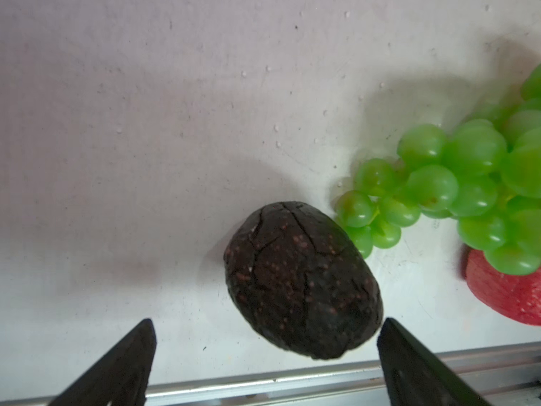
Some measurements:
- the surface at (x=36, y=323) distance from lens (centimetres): 11.0
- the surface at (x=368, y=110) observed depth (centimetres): 12.7
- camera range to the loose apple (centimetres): 14.2
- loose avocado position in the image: (x=302, y=280)
